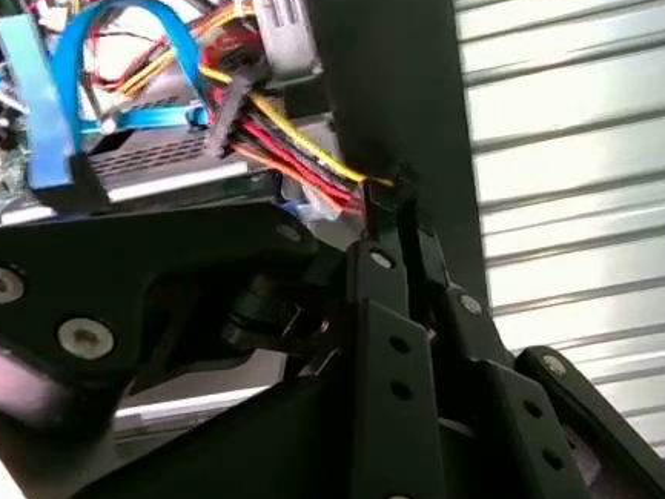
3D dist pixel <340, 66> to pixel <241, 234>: 7.1 centimetres
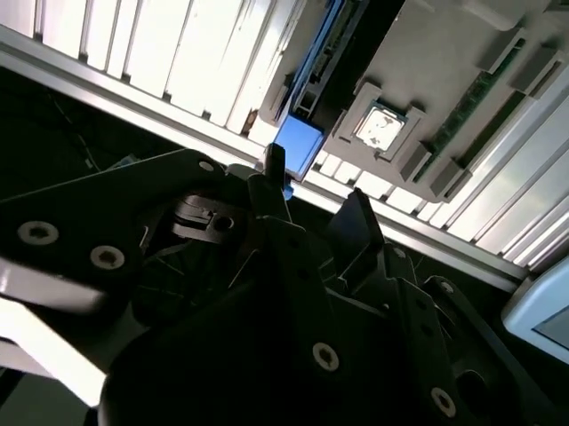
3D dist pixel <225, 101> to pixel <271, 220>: 26.2 centimetres
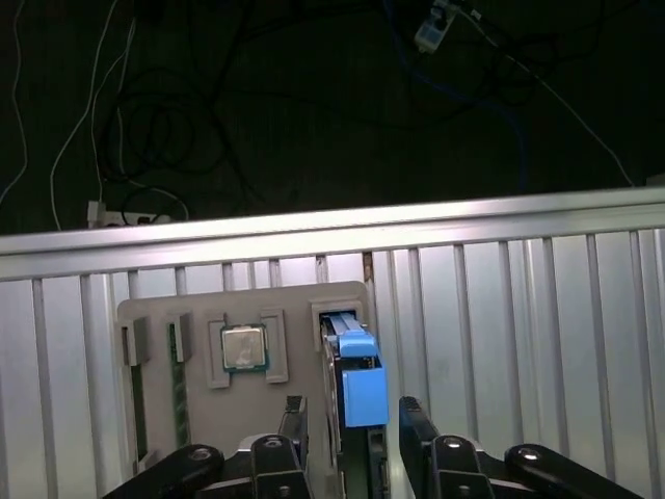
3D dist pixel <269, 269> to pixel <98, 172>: 106.1 centimetres
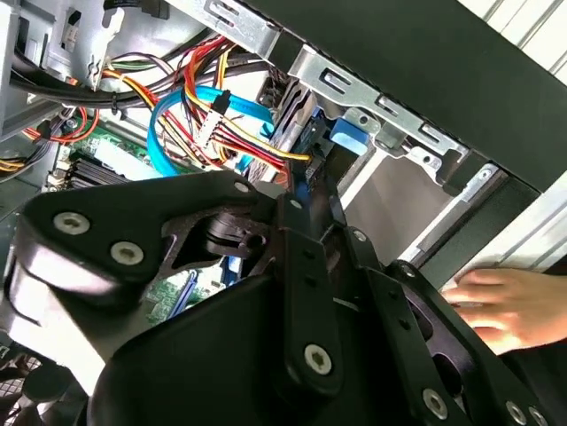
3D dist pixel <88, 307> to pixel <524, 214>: 41.6 centimetres
